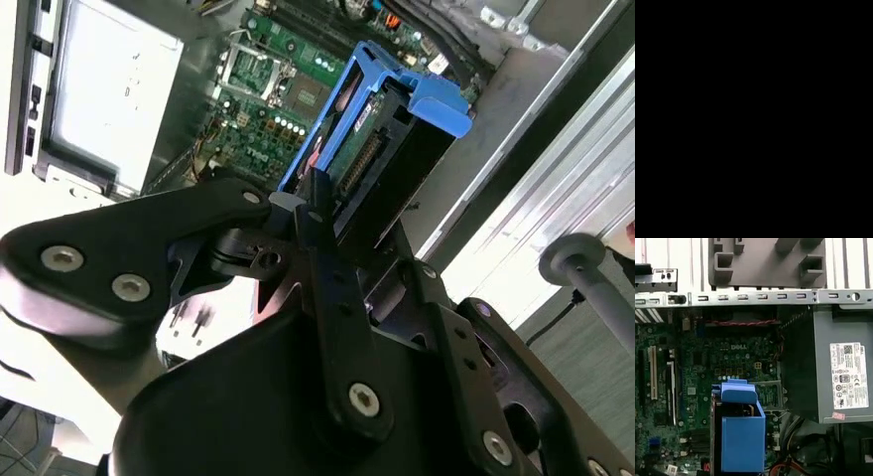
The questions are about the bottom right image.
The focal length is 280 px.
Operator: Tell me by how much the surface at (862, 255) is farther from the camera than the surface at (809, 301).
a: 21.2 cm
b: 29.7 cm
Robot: a
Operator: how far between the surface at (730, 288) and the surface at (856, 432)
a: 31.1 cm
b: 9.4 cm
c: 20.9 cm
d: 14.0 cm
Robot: a
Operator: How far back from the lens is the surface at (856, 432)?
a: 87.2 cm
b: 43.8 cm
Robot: b
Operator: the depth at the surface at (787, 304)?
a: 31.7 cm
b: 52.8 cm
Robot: a
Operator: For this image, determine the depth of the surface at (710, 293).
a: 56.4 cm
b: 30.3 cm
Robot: b
